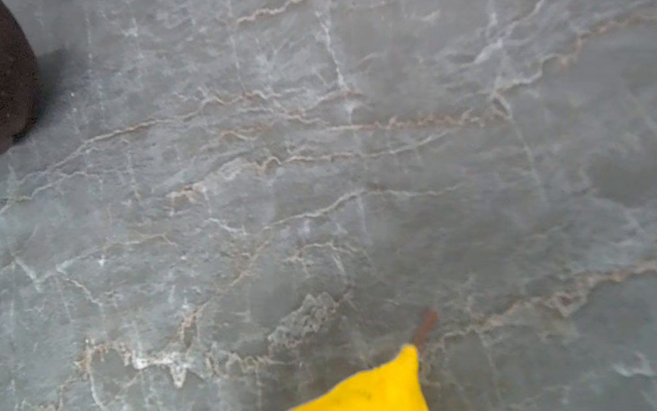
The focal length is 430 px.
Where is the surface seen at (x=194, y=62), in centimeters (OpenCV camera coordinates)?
(-4.0, -4.0, 13.5)

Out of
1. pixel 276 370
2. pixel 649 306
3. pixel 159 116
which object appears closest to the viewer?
pixel 649 306

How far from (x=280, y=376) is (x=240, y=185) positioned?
0.051 m

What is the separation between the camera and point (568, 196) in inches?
3.86

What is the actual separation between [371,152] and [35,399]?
0.126 meters

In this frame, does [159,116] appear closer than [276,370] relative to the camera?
No

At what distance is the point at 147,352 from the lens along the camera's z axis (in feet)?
0.405

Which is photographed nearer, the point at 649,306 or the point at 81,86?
the point at 649,306

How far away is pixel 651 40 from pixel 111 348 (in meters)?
0.160

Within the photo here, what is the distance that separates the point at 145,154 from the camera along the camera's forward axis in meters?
0.135

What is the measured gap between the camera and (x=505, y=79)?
10.7cm

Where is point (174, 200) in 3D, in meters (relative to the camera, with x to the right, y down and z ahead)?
(-0.045, -0.001, 0.129)

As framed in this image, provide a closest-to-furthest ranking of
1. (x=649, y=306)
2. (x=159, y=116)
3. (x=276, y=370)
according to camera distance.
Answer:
(x=649, y=306), (x=276, y=370), (x=159, y=116)

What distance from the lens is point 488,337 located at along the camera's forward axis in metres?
0.098

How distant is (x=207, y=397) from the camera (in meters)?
0.116

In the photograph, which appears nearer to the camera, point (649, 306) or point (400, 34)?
point (649, 306)

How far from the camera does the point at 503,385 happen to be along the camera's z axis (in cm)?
9.5

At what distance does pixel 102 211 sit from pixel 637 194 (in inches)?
5.73

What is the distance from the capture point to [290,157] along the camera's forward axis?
121mm

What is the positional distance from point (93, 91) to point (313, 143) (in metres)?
0.079

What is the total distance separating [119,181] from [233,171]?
39mm

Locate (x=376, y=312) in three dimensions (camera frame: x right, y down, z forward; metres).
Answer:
(0.012, 0.026, 0.106)

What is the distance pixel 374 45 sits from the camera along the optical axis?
119mm
